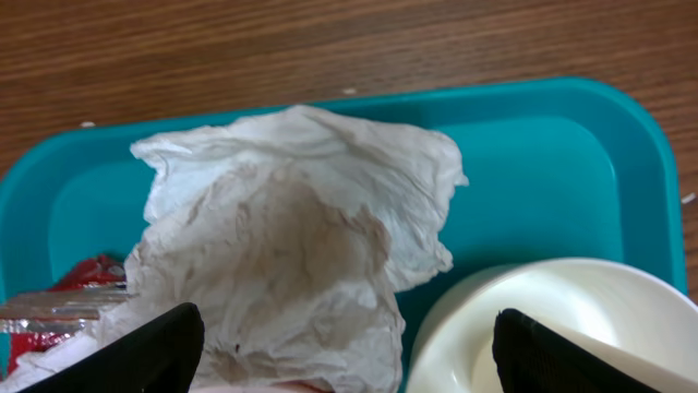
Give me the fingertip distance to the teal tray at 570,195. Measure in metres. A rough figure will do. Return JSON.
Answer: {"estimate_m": 0.13}
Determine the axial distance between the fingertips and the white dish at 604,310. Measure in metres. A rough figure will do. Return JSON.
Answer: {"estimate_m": 0.04}
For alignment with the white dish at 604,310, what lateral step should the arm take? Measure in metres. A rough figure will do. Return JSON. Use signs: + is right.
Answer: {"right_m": 0.11}
